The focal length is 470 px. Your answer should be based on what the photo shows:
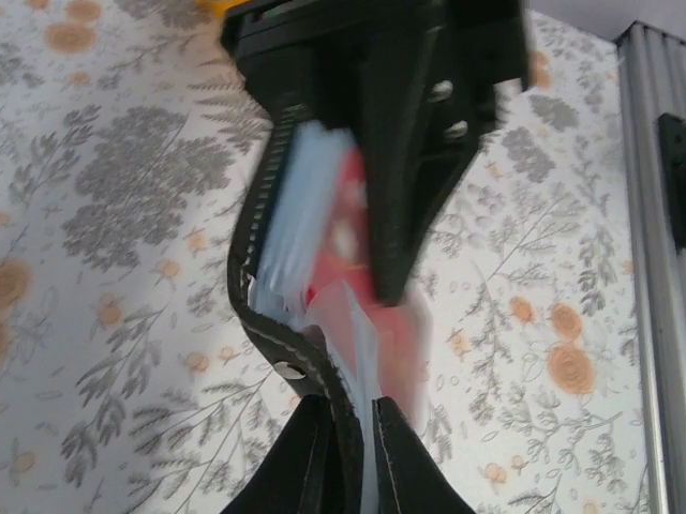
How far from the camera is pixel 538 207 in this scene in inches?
16.98

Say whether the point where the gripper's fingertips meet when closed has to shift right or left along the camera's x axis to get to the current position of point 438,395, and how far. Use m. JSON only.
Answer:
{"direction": "right", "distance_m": 0.064}

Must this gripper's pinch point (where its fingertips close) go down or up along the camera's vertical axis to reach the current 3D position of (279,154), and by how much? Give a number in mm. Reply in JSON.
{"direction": "up", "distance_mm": 60}

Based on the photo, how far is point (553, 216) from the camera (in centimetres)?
42.9

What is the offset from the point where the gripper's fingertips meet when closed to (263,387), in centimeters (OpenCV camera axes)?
(-5.2, 4.7, 19.5)

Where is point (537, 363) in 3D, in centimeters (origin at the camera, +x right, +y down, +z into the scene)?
(14.6, 8.0, 34.7)

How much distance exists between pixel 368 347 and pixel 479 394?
0.846 feet

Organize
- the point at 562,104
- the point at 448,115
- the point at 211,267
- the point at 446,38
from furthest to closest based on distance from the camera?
the point at 562,104 → the point at 211,267 → the point at 448,115 → the point at 446,38

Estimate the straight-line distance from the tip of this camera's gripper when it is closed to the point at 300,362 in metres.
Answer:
0.019

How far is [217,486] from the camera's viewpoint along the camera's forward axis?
0.843 ft

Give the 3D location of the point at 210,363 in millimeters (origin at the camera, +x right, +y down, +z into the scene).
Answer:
(-83, 67, 290)

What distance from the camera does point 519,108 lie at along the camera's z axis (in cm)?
50.1

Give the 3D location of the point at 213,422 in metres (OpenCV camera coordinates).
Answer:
(-0.076, 0.098, 0.273)

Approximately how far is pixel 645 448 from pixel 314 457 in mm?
360

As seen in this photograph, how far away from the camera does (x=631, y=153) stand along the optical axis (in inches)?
20.06

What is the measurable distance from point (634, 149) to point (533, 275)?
9.83 inches

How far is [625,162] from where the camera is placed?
0.500 metres

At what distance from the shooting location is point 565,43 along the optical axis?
0.599 meters

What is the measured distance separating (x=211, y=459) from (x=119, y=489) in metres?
0.049

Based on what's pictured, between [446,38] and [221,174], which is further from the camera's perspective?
[221,174]

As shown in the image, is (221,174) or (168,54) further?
(168,54)

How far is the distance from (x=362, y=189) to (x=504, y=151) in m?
0.372

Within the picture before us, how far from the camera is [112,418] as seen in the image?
261 mm

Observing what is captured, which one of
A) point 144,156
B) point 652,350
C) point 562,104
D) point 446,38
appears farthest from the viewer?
point 562,104

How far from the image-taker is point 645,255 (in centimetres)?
43.4

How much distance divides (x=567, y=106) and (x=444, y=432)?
410mm

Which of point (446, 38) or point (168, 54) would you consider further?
point (168, 54)
